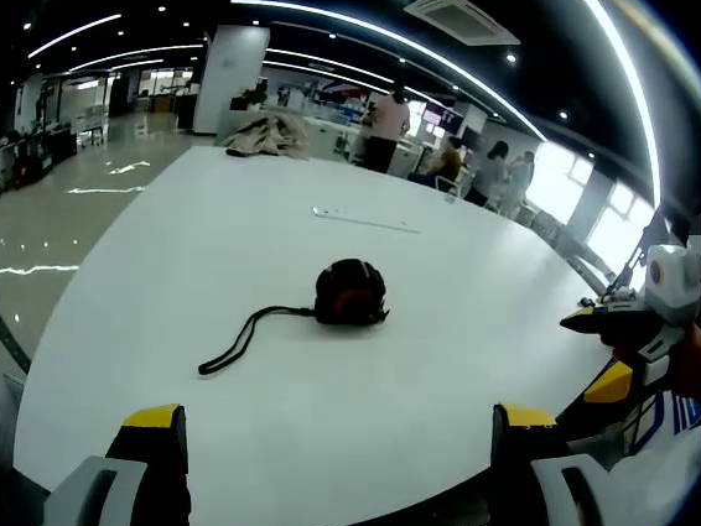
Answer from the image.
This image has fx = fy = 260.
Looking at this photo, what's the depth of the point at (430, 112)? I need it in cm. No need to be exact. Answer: 317
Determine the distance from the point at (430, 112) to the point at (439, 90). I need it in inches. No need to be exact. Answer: 142
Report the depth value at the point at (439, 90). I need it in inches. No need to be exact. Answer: 219
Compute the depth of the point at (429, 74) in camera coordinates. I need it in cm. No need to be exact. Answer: 459
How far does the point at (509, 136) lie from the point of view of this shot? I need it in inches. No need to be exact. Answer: 203
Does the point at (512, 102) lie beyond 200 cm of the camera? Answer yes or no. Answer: yes
